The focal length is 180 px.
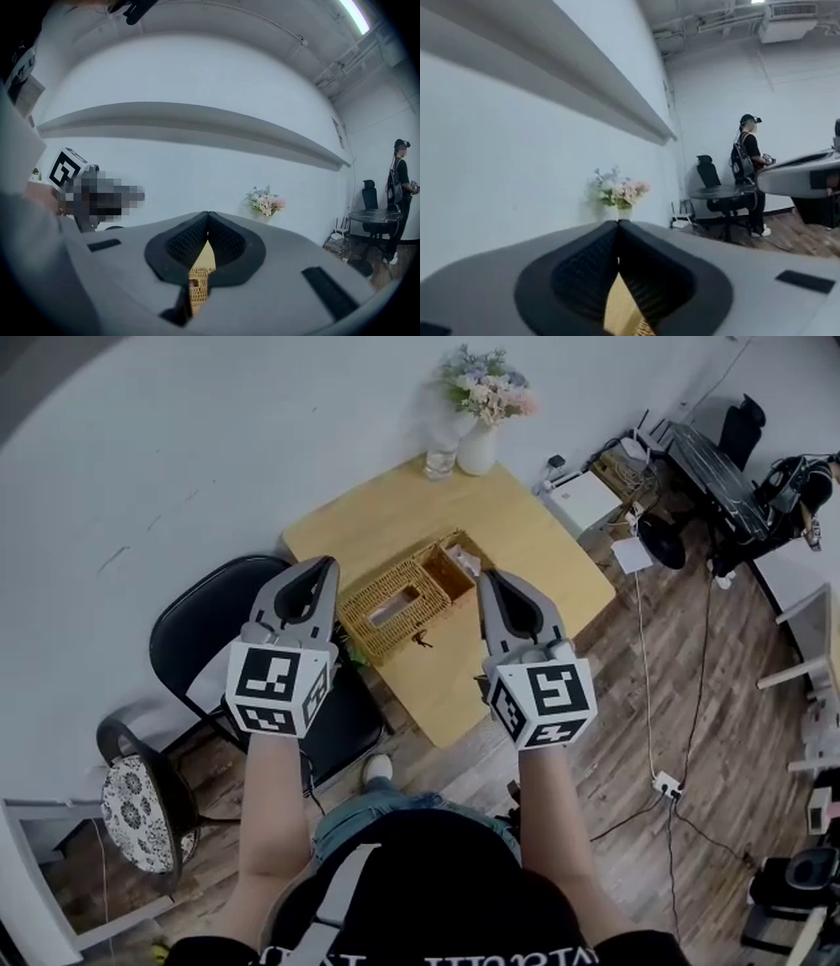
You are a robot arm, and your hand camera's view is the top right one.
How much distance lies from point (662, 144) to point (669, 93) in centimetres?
118.1

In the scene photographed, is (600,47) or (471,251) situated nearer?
(471,251)

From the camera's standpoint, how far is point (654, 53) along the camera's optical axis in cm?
193.2

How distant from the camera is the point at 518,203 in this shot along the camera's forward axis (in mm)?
383

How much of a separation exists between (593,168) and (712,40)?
362.7 cm

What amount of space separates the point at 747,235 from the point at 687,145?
5.528 ft

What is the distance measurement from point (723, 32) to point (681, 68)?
3.427 feet

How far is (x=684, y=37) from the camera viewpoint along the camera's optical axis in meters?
2.50

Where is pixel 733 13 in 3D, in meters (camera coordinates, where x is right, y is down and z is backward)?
(1.710, -2.298, -1.960)

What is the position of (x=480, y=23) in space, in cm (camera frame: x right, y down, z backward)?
(-35.3, -32.7, -24.6)

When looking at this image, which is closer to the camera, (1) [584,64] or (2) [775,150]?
(1) [584,64]

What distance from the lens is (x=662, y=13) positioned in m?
1.92

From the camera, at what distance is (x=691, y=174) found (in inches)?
115.88

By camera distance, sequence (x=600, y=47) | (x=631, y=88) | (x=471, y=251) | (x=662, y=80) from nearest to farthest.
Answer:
(x=471, y=251) < (x=600, y=47) < (x=631, y=88) < (x=662, y=80)

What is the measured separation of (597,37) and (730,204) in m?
2.51

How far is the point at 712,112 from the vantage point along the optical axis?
111.59 inches

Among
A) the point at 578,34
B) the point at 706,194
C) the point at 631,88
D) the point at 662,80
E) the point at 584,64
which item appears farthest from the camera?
the point at 662,80

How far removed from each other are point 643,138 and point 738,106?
2229 mm

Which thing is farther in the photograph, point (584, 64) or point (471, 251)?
point (584, 64)

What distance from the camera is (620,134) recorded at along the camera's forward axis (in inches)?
39.97

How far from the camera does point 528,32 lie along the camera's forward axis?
35.2 centimetres

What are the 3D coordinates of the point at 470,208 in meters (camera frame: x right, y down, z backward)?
(-0.304, 0.092, -0.274)

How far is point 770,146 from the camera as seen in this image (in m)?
2.53
